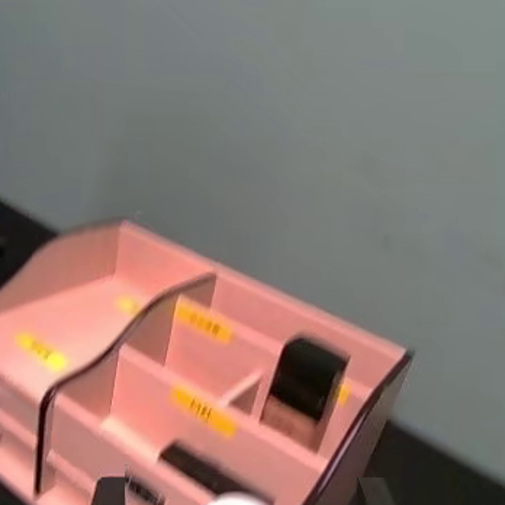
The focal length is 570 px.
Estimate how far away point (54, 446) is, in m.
0.368
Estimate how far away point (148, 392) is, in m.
0.383
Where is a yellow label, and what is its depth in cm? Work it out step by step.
Pixel: (193, 405)
Endpoints: (173, 392), (234, 431)
Size in the image = sqrt((234 - 173)^2 + (431 - 392)^2) = 72 px
True size ≈ 4.7 cm
Depth = focal length * true size / size in the image = 570 * 4.7 / 72 = 37.2 cm
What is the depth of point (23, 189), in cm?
85.7
